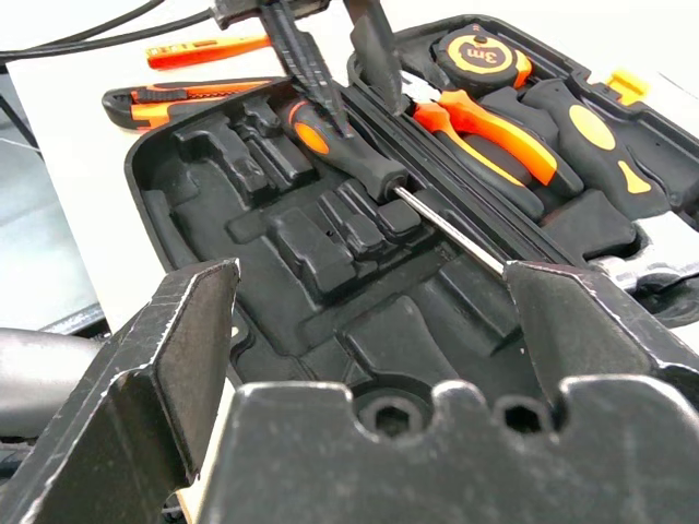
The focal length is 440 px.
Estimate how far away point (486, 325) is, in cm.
20.1
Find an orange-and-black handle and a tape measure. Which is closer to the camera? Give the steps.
Orange-and-black handle: at (588, 144), depth ≈ 24.8 cm
Tape measure: at (478, 64), depth ≈ 29.0 cm
Comparison: 24.8 < 29.0
Answer: orange-and-black handle
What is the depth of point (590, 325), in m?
0.069
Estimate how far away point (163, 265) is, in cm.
19.2
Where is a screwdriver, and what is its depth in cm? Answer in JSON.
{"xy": [382, 175], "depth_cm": 23.2}
